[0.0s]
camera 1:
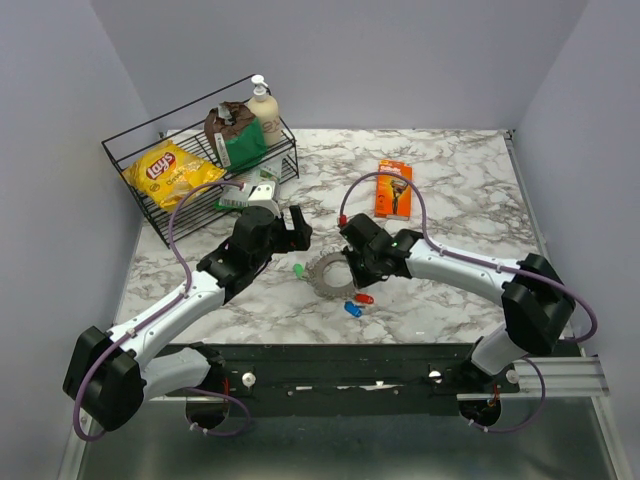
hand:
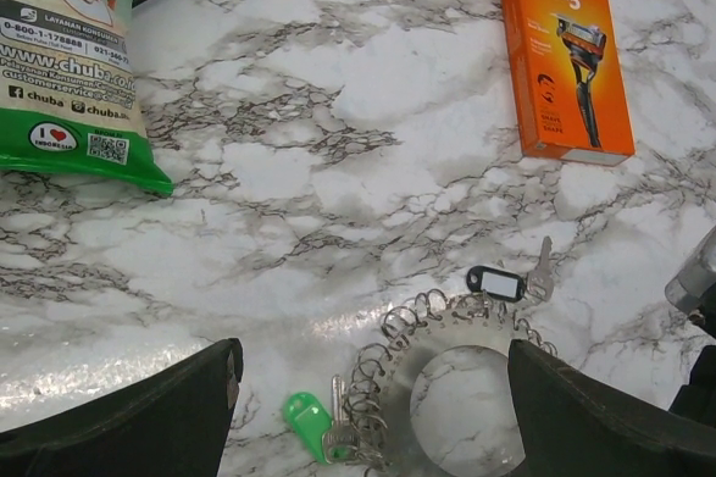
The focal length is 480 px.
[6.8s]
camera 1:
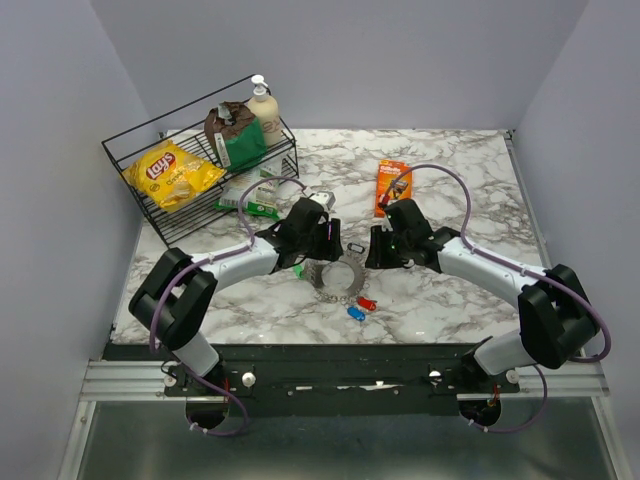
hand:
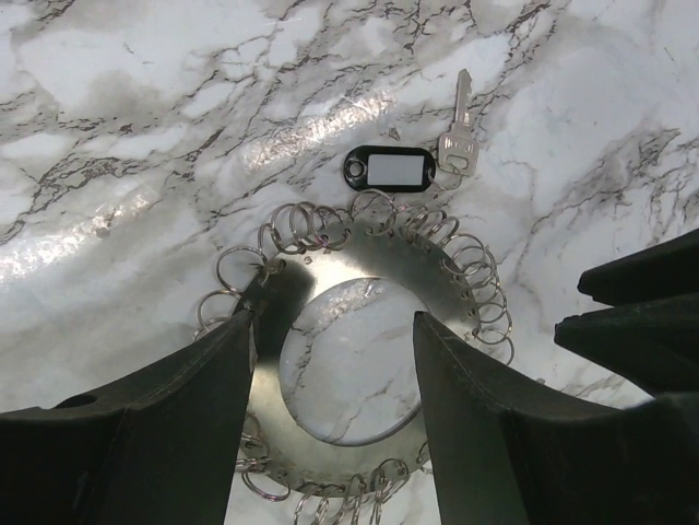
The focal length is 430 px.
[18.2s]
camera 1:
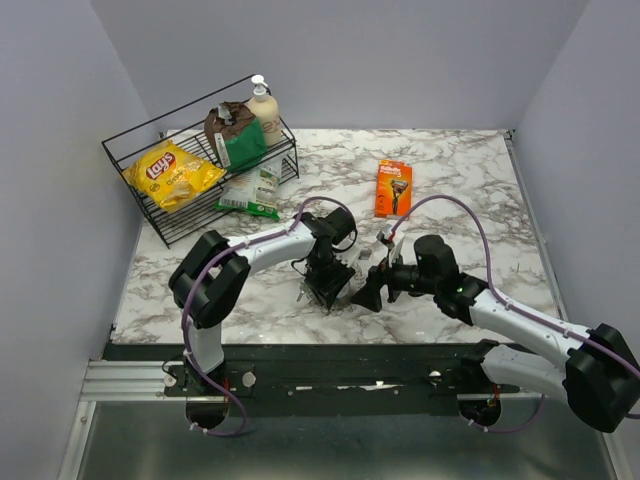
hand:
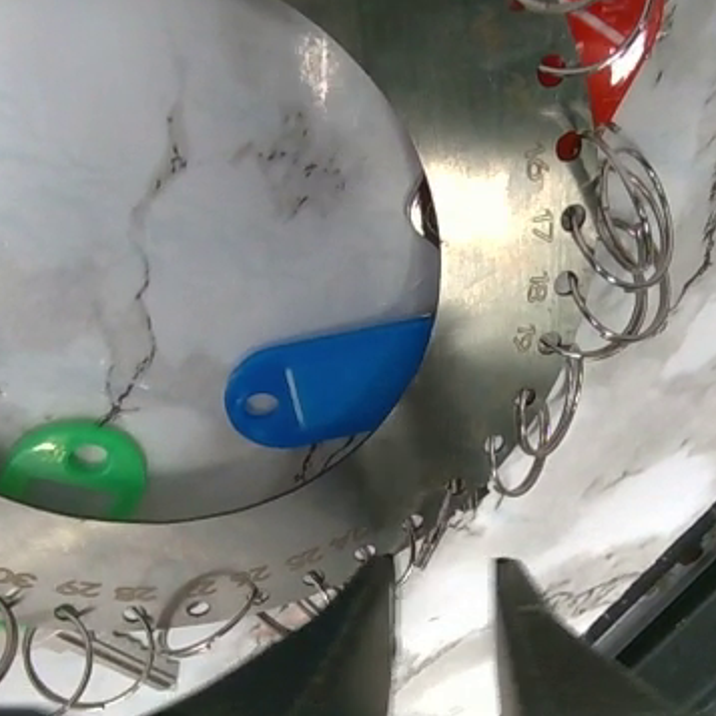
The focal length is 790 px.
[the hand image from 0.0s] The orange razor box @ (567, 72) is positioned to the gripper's right.
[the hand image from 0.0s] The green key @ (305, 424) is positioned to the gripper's left.
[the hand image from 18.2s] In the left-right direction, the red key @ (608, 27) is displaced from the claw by 2.5 cm right.
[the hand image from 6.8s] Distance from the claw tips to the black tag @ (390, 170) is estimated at 9.2 cm.
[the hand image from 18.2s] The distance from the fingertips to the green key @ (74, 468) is 6.7 cm.
